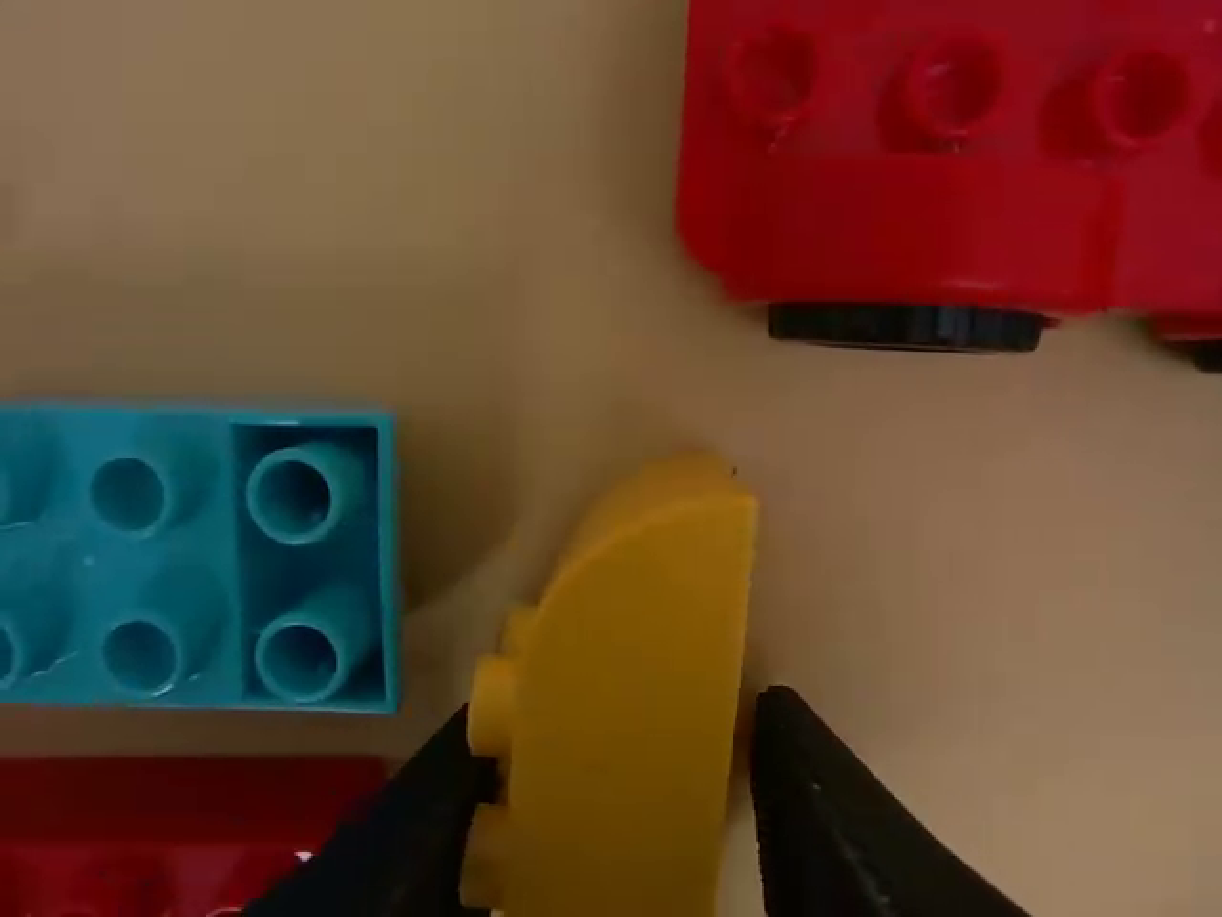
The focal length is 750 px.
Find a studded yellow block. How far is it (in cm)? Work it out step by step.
Pixel: (604, 707)
Endpoints: (478, 672), (736, 699)
Size in the image = √((736 − 478)² + (699 − 672)²) = 259 px
Physical size ≈ 2.5 cm
Depth = focal length × physical size / size in the image = 750 × 2.5 / 259 = 7.2 cm
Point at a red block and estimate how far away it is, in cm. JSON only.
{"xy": [104, 835], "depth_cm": 8.0}
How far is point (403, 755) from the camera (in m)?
0.101
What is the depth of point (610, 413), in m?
0.094
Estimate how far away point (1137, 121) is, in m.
0.070
